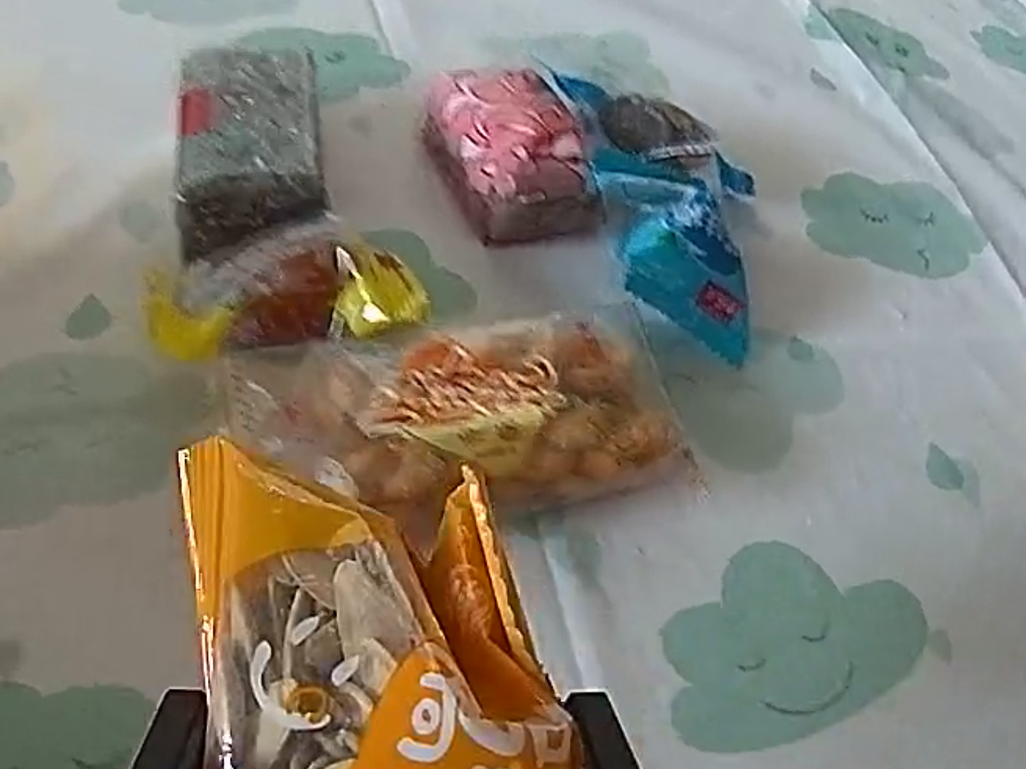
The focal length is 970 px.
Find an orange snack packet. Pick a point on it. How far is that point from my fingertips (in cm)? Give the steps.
Where the fingertips would meet: at (386, 723), depth: about 13.1 cm
Orange snack packet: at (398, 761), depth: about 9.5 cm
Forward = object depth - fingertip depth = 9.5 - 13.1 = -3.6 cm
Right of the fingertips: about 0.1 cm
Down from the fingertips: about -0.5 cm
Total distance = sqrt(forward^2 + right^2 + down^2) = sqrt((-3.6)^2 + 0.1^2 + (-0.5)^2) = 3.6 cm
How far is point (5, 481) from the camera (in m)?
0.20
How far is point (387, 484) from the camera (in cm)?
18.5
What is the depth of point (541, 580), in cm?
19.6
